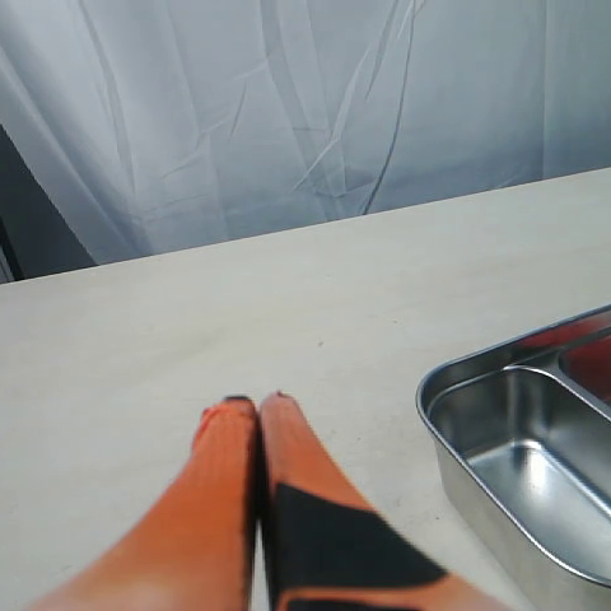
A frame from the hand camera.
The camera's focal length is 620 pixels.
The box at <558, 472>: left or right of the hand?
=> Right
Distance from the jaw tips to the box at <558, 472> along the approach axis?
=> 18.4 centimeters
